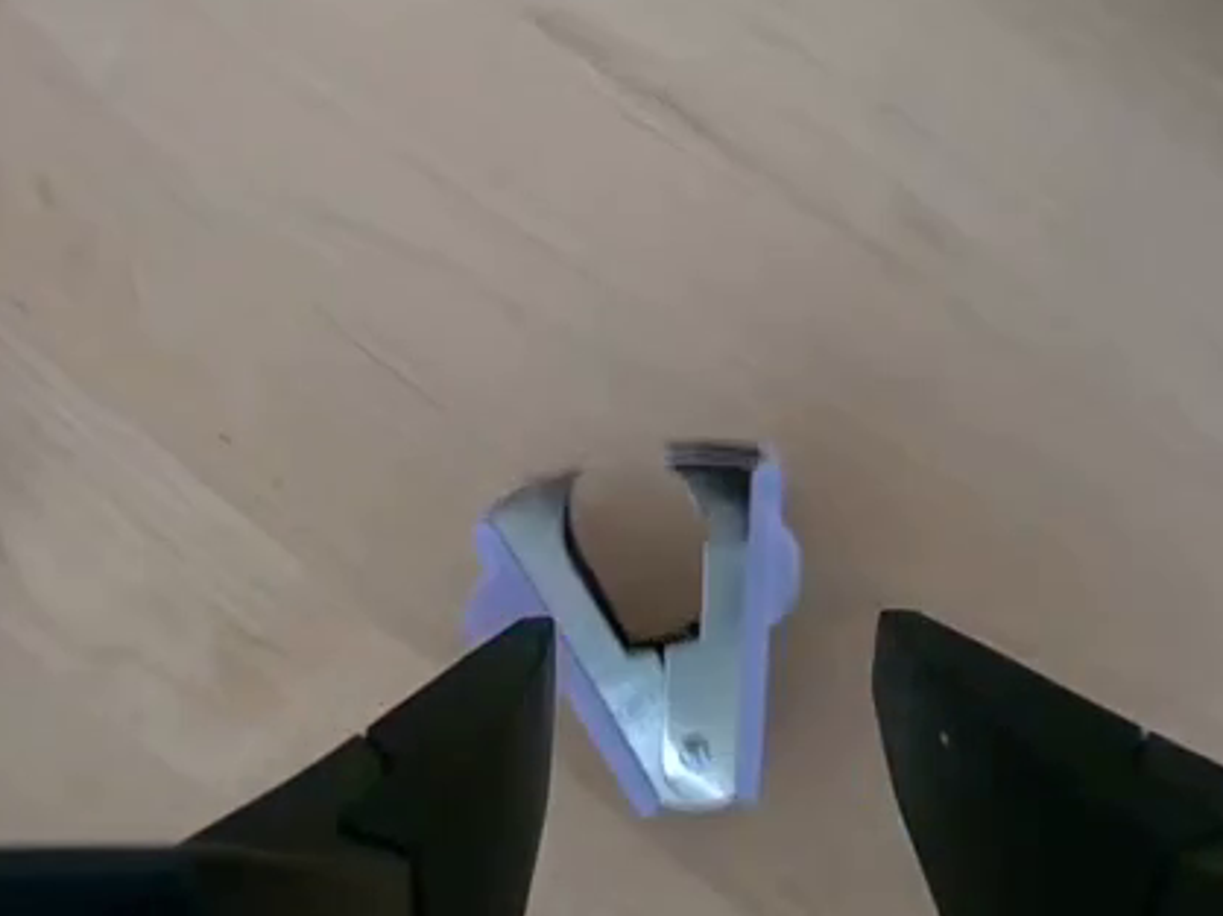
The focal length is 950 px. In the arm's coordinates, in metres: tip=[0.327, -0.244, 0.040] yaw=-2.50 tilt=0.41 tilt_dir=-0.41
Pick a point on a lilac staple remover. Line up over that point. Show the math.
Lilac staple remover: pixel (665, 697)
Spot straight below the gripper: (728, 629)
Error right in the image ≈ -0.010 m
Error up in the image ≈ -0.011 m
Image right, in the arm's axes = (cos(yaw), sin(yaw)) = (cos(-2.50), sin(-2.50)) = (-0.801, -0.598)
Image up, in the arm's axes = (-sin(yaw), cos(yaw)) = (0.598, -0.801)
Move = error right × image right + error up × image up = -0.010 × (-0.801, -0.598) + (-0.011) × (0.598, -0.801) = (0.001, 0.015) m
Target = tip + move = (0.327, -0.244) + (0.001, 0.015) = (0.328, -0.229) m
Length of the move = √(0.001² + 0.015²) = 0.015 m
Already lined up (within 0.02 m)? 0.015 < 0.02, so yes
